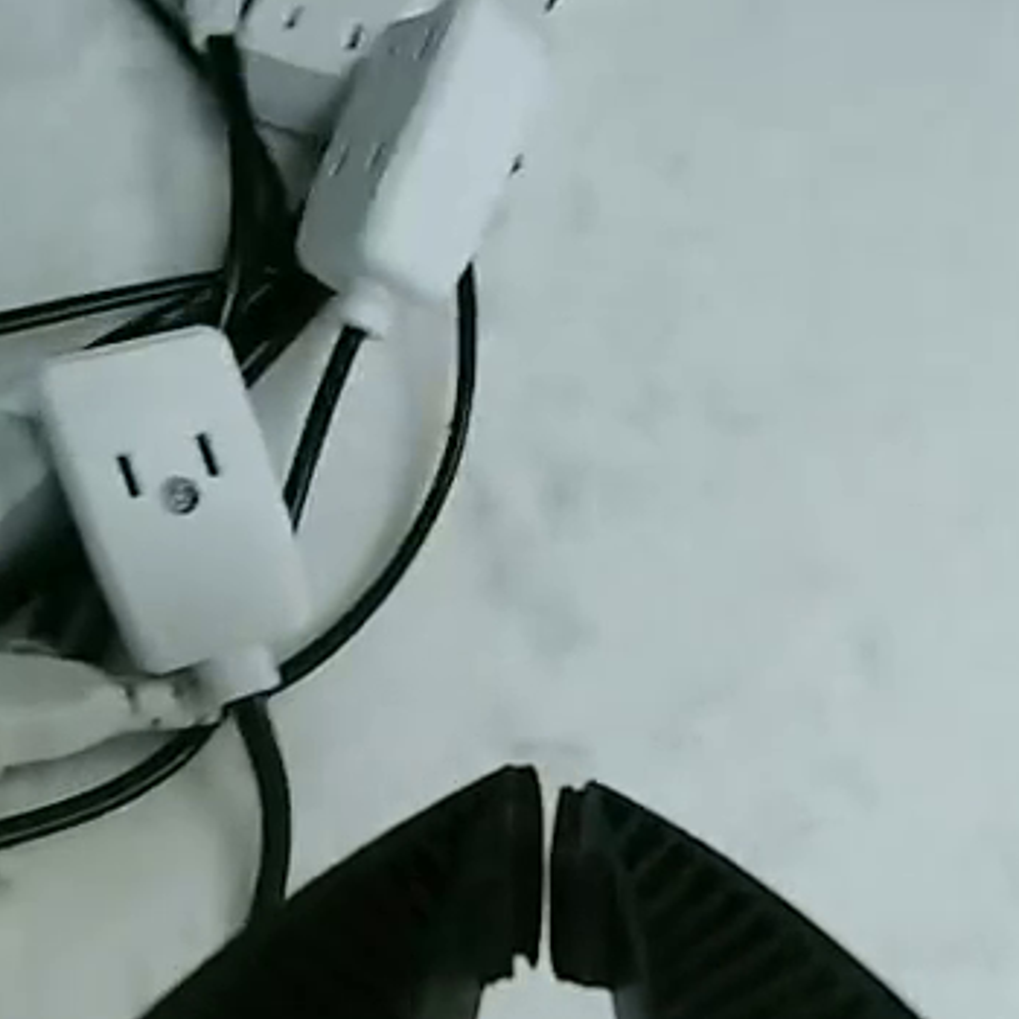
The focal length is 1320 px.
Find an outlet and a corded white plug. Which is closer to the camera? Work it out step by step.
Outlet: at (327, 1), depth ~ 25.4 cm
Corded white plug: at (443, 97), depth ~ 22.9 cm
Compare the depths: 22.9 < 25.4
Closer: corded white plug
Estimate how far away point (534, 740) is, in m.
0.231
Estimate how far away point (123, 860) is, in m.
0.211
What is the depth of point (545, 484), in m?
0.247
